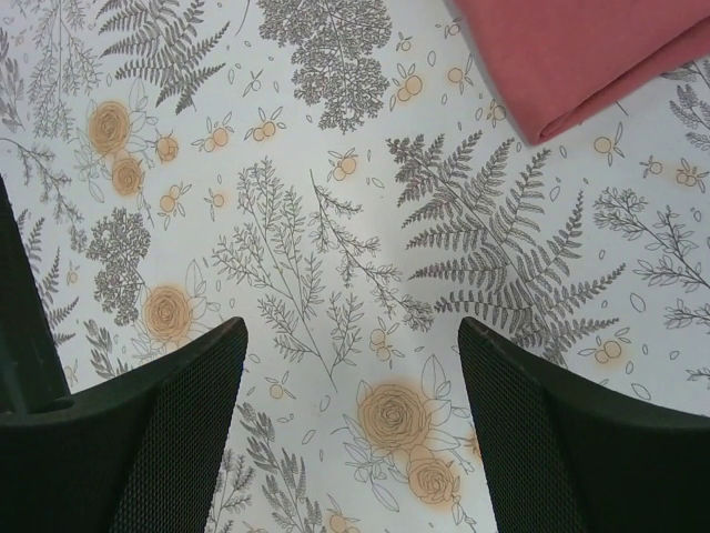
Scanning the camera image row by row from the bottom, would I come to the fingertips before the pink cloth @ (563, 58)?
yes
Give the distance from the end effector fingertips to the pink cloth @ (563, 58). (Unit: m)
around 0.175 m
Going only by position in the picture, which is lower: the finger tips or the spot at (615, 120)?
the finger tips
